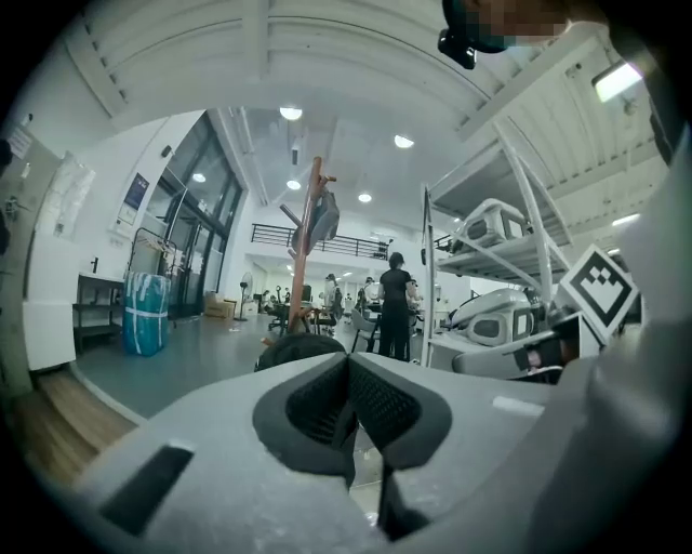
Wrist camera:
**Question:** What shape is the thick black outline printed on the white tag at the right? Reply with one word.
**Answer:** Square

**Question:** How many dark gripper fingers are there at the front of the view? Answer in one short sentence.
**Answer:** There are two dark gripper fingers.

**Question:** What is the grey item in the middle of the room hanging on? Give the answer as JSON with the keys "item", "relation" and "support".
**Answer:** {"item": "grey item", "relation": "hanging on", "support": "wooden stand"}

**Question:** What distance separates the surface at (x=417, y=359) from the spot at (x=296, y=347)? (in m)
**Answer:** roughly 2.43 m

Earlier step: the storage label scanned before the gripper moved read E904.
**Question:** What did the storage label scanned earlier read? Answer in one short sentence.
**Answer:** The storage label read E904.

